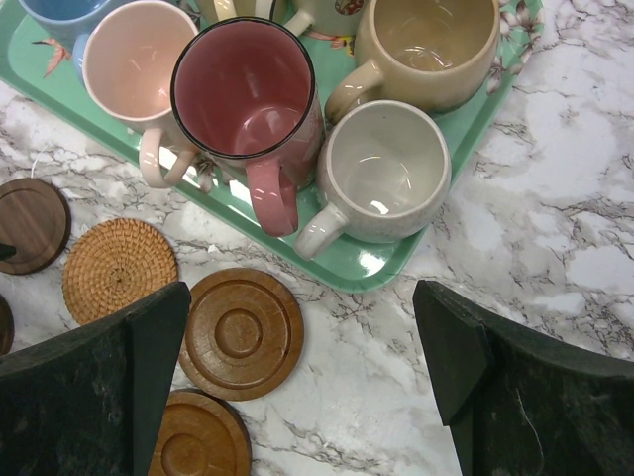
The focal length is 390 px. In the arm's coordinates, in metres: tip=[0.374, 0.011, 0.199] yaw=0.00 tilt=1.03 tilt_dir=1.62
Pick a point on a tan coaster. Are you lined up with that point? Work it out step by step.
Tan coaster: at (122, 260)
Where the gripper would land, going straight down: (326, 292)
Error right in the picture ≈ -0.181 m
Error up in the picture ≈ 0.031 m
Picture right, in the arm's axes = (cos(yaw), sin(yaw)) = (cos(0.00), sin(0.00)) = (1.000, 0.000)
Picture up, in the arm's axes = (-sin(yaw), cos(yaw)) = (0.000, 1.000)
Move = error right × picture right + error up × picture up = -0.181 × (1.000, 0.000) + 0.031 × (0.000, 1.000) = (-0.181, 0.031) m
Goal = tip + move = (0.374, 0.011) + (-0.181, 0.031) = (0.193, 0.042) m
Length of the move = √((-0.181)² + 0.031²) = 0.184 m
Lined up (within 0.02 m)? 0.184 ≥ 0.02, so no
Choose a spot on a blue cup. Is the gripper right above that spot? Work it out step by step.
Blue cup: at (57, 19)
Where the gripper would land, going straight down: (326, 292)
Error right in the picture ≈ -0.204 m
Error up in the picture ≈ 0.214 m
Picture right, in the arm's axes = (cos(yaw), sin(yaw)) = (cos(0.00), sin(0.00)) = (1.000, 0.000)
Picture up, in the arm's axes = (-sin(yaw), cos(yaw)) = (0.000, 1.000)
Move = error right × picture right + error up × picture up = -0.204 × (1.000, 0.000) + 0.214 × (0.000, 1.000) = (-0.204, 0.214) m
Goal = tip + move = (0.374, 0.011) + (-0.204, 0.214) = (0.170, 0.225) m
Length of the move = √((-0.204)² + 0.214²) = 0.296 m
Lined up (within 0.02 m)? 0.296 ≥ 0.02, so no
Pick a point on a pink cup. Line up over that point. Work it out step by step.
Pink cup: at (245, 99)
Where the gripper would land, going straight down: (326, 292)
Error right in the picture ≈ -0.058 m
Error up in the picture ≈ 0.148 m
Picture right, in the arm's axes = (cos(yaw), sin(yaw)) = (cos(0.00), sin(0.00)) = (1.000, 0.000)
Picture up, in the arm's axes = (-sin(yaw), cos(yaw)) = (0.000, 1.000)
Move = error right × picture right + error up × picture up = -0.058 × (1.000, 0.000) + 0.148 × (0.000, 1.000) = (-0.058, 0.148) m
Goal = tip + move = (0.374, 0.011) + (-0.058, 0.148) = (0.316, 0.159) m
Length of the move = √((-0.058)² + 0.148²) = 0.159 m
Lined up before the move (within 0.02 m)? 0.159 ≥ 0.02, so no
